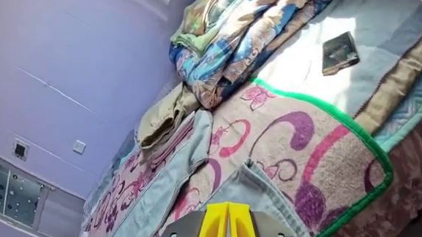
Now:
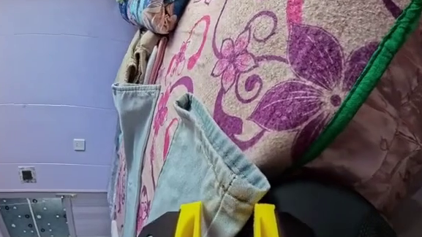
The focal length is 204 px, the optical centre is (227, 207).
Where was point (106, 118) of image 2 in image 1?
[113, 135]
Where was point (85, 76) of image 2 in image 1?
[113, 89]
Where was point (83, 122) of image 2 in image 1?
[93, 128]
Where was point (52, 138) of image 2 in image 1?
[58, 129]
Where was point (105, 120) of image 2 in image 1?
[112, 136]
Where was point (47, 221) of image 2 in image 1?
[18, 201]
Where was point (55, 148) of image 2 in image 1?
[57, 139]
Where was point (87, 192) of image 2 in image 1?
[66, 192]
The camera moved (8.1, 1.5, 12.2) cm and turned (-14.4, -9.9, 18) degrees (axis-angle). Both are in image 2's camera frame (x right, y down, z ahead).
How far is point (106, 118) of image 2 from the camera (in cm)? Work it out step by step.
Same point in image 1: (113, 135)
Lens distortion: too large to triangulate
Estimated depth ≈ 149.6 cm
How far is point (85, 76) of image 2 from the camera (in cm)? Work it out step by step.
Same point in image 1: (113, 89)
Lens distortion: too large to triangulate
Estimated depth ≈ 117.8 cm
